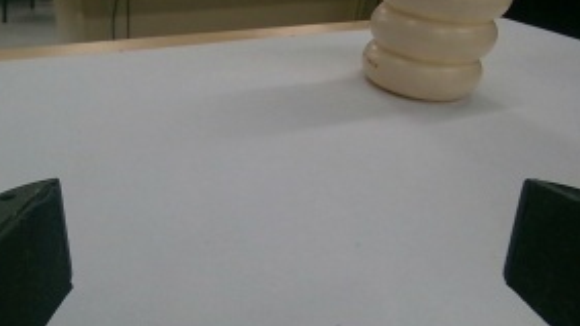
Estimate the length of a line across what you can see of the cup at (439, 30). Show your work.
Actual size: about 9.8 cm
Edge pixels: (372, 18), (495, 41)
Size in the image = sqrt((495 - 372)^2 + (41 - 18)^2) = 125 px
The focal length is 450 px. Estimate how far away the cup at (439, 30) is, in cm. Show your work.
Distance = focal length * actual size / size in the image = 450 * 9.8 / 125 = 35.3 cm
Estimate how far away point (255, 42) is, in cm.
48.4
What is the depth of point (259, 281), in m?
0.194
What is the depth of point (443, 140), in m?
0.323
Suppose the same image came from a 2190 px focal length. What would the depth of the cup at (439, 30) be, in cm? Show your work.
Distance = focal length * actual size / size in the image = 2190 * 9.8 / 125 = 171.7 cm
